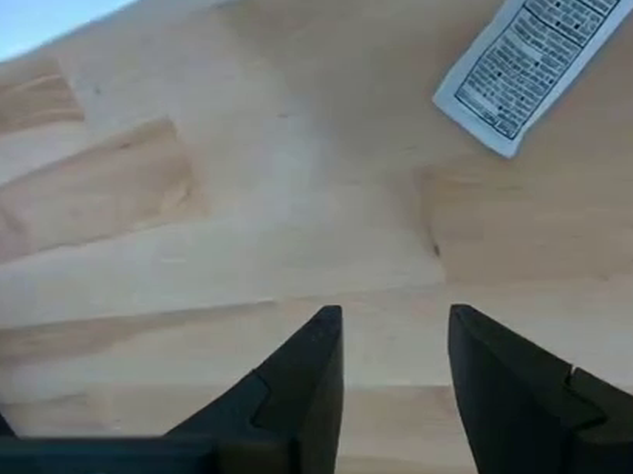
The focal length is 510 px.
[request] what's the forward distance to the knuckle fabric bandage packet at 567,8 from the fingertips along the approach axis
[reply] ~0.044 m
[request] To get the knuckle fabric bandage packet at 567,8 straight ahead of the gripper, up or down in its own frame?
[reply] Up
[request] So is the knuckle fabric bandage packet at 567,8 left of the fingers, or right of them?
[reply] Right
